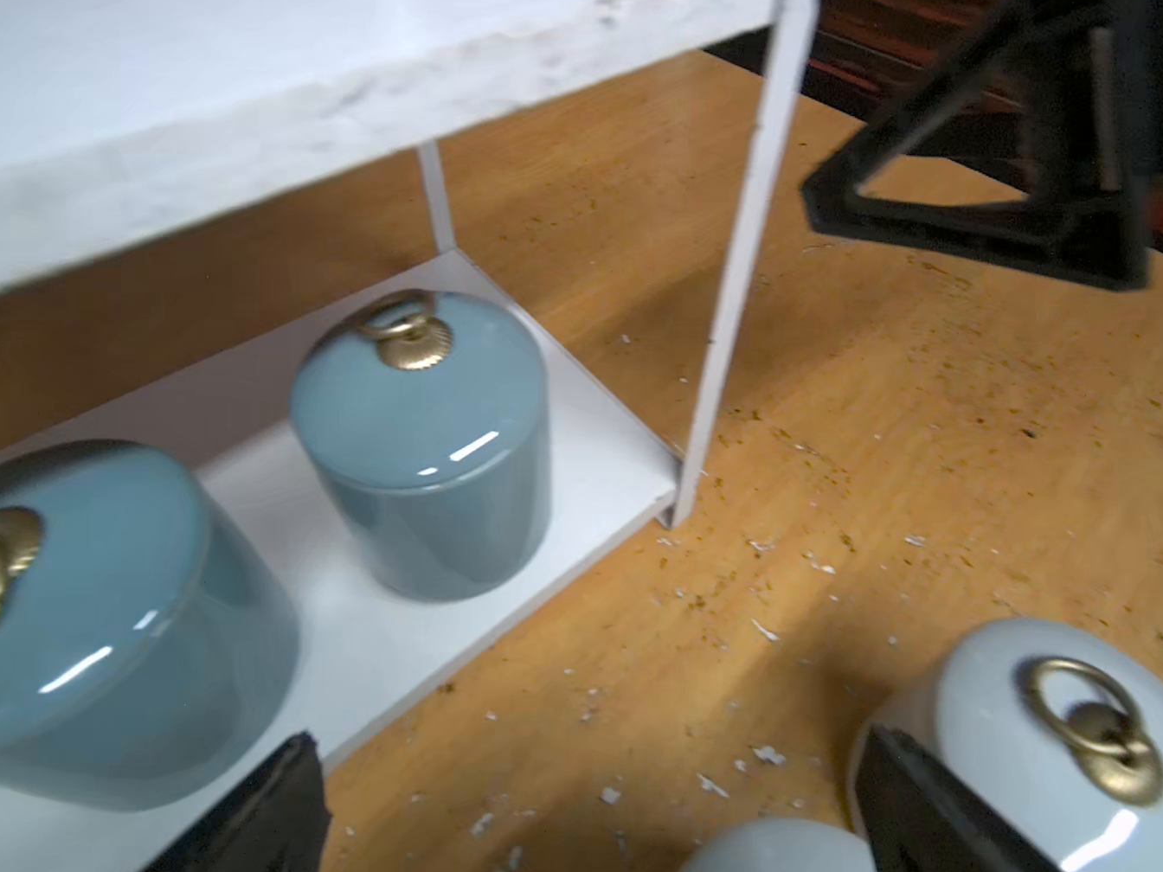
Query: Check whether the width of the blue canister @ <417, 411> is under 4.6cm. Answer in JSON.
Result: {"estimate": false}
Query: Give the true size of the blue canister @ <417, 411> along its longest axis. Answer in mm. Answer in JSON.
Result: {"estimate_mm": 97}
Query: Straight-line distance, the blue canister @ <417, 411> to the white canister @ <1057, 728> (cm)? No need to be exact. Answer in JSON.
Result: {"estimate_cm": 17}
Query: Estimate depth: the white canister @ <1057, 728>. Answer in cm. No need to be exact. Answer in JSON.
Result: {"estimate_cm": 14}
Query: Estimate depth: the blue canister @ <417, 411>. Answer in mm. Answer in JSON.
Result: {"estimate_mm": 155}
